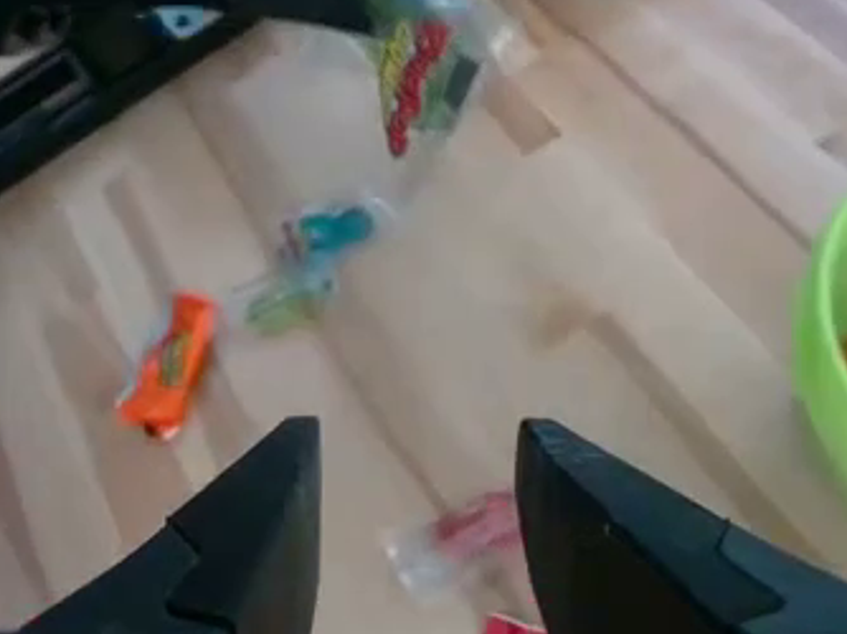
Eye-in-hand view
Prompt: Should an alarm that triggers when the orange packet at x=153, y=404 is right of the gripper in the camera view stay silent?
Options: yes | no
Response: yes

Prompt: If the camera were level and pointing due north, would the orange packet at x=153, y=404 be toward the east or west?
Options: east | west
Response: west

